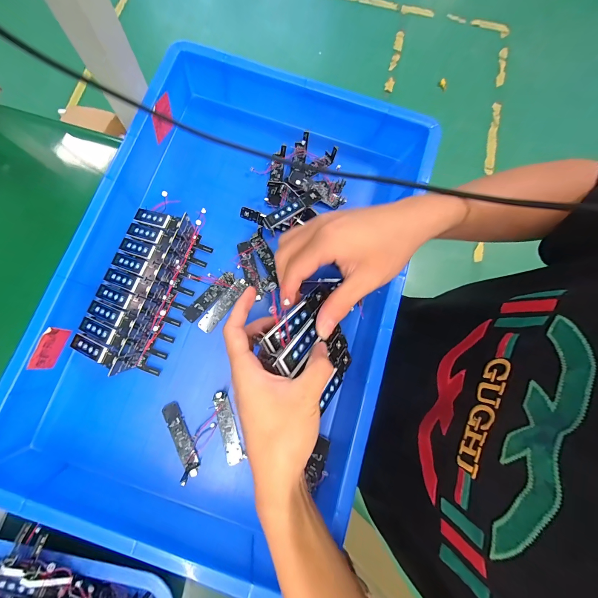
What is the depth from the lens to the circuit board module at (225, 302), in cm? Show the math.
Opposite edges: (245, 280), (201, 330)
True span across the view ≈ 8.5 cm
Span in pixels = sqrt((245 - 201)^2 + (330 - 280)^2) = 67 px
Focal length ≈ 290 px
Depth = focal length * true span / span in pixels = 290 * 8.5 / 67 = 36.8 cm
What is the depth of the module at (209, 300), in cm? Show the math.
Opposite edges: (186, 319), (232, 273)
True span across the view ≈ 8.4 cm
Span in pixels = sqrt((232 - 186)^2 + (319 - 273)^2) = 65 px
Depth = focal length * true span / span in pixels = 290 * 8.4 / 65 = 37.5 cm
